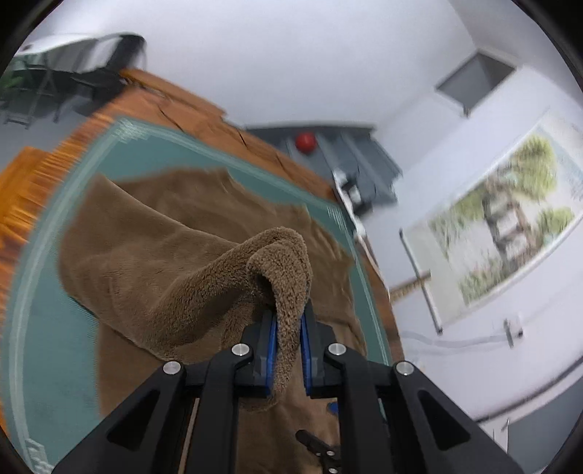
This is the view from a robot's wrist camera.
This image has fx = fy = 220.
sensor-to-surface at 406,333 distance (centimeters): 126
depth reading for the surface at 313,103 (centimeters): 169
camera-to-surface at 302,109 distance (centimeters): 173
the surface at 127,92 depth estimate (centimeters): 41
depth reading for the surface at 198,171 (centimeters): 39
the surface at 267,73 depth (from camera) (centimeters): 140
the surface at 249,339 depth (from camera) (centimeters): 8
